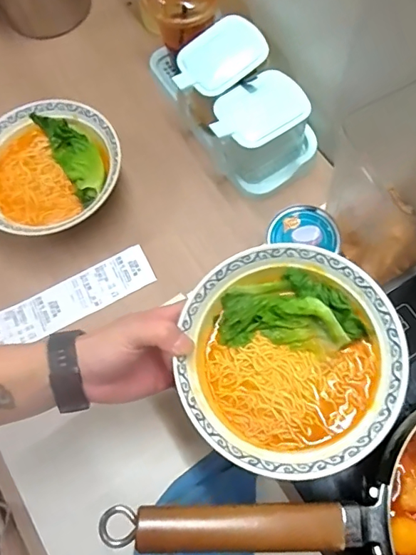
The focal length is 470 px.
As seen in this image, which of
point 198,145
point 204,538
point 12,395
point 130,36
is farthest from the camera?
point 130,36

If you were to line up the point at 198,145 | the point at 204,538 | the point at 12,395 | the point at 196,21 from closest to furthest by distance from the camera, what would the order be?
the point at 204,538 → the point at 12,395 → the point at 196,21 → the point at 198,145

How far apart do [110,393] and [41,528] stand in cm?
19.4

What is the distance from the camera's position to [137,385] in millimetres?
425

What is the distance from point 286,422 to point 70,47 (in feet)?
2.235

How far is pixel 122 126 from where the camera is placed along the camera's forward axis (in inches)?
28.65

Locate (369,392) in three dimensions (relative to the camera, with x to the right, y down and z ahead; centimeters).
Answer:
(13.5, 9.6, 38.6)

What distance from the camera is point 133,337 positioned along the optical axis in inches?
14.98

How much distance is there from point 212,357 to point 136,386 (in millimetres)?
75

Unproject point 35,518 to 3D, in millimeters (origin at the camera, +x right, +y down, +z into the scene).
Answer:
(-178, 251, 502)

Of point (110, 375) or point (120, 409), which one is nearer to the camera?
point (110, 375)

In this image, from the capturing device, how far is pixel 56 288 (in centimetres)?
60.2

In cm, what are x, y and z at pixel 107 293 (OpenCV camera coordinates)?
(-12.6, 2.0, 59.8)

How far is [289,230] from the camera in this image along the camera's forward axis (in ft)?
1.528

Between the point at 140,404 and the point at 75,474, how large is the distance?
99 mm

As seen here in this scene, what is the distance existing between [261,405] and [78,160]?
388mm

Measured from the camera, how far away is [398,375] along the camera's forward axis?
0.370m

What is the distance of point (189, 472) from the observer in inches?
19.73

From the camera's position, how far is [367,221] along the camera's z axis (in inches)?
19.58

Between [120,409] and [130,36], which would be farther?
[130,36]

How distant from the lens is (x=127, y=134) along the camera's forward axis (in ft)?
2.381

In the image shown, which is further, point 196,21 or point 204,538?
point 196,21

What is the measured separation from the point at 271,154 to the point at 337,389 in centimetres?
34.2
